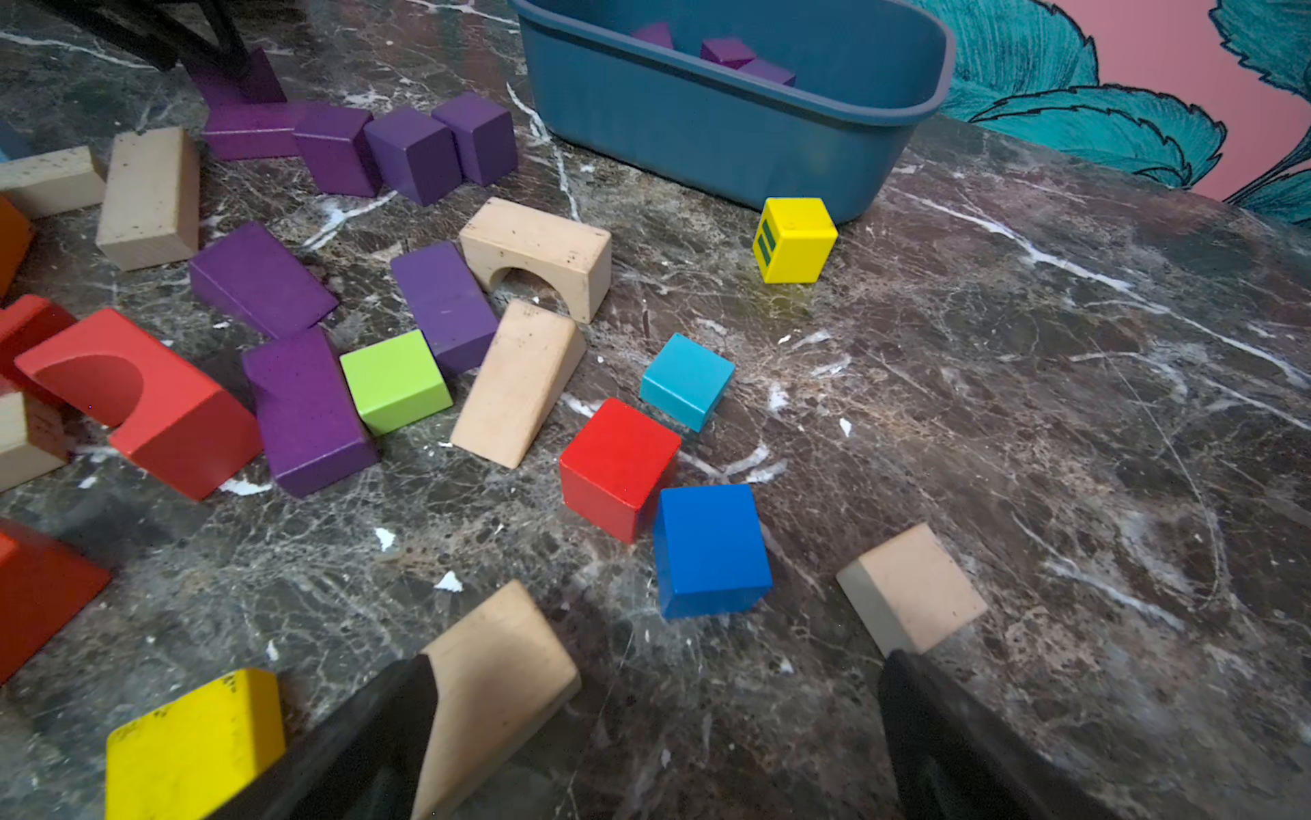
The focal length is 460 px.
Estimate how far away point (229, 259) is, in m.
0.184
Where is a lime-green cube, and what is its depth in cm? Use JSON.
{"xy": [393, 377], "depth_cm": 17.3}
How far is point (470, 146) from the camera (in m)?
0.247
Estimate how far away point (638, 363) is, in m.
0.206
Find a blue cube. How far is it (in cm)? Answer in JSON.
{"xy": [689, 374], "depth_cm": 18.7}
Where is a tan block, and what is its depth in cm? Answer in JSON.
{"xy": [912, 596], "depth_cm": 14.1}
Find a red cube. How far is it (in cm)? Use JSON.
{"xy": [621, 459], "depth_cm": 14.5}
